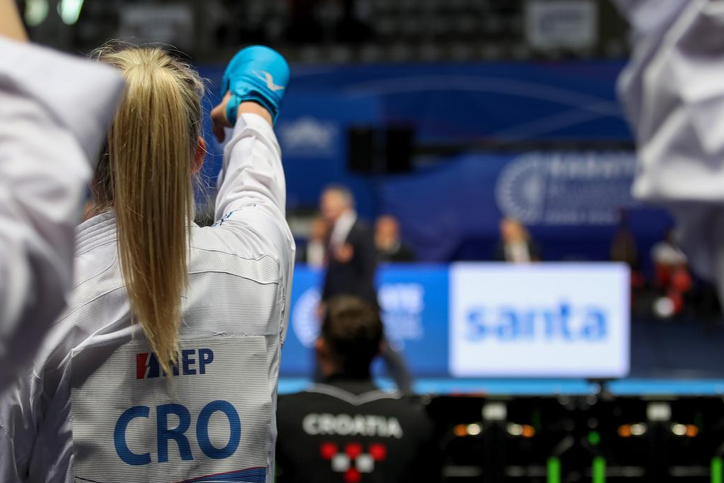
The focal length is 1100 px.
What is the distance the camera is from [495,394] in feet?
16.2

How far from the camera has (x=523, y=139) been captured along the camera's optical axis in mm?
16368

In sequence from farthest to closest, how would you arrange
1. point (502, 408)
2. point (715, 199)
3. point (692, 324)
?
point (692, 324) → point (502, 408) → point (715, 199)

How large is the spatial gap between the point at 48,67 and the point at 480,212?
15.6 meters

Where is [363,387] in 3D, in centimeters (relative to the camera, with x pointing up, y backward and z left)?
(-54, -411, -1)

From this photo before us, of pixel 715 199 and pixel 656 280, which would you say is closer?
pixel 715 199

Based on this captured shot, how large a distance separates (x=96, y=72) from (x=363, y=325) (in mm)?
3267

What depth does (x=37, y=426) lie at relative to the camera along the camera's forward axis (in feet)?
5.89

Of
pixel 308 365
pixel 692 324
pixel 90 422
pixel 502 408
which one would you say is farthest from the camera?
pixel 692 324

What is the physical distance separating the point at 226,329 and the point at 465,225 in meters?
14.8

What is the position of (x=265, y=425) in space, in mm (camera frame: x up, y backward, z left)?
(-320, -1907, 167)

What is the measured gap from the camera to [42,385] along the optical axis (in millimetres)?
1773

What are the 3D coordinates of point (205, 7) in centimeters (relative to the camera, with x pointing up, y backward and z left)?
(418, -1966, 280)

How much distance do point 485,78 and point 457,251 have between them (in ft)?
8.51

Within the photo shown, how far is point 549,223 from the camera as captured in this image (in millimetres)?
16602

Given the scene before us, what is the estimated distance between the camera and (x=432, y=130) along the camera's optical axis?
54.0 ft

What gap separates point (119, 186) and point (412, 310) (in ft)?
34.1

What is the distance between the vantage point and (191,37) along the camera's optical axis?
60.3 ft

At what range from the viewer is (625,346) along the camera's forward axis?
1096 centimetres

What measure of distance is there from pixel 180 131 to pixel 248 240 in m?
0.24

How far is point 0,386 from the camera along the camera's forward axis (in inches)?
38.0

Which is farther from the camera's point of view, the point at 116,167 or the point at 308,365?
the point at 308,365

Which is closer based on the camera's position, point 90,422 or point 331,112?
point 90,422
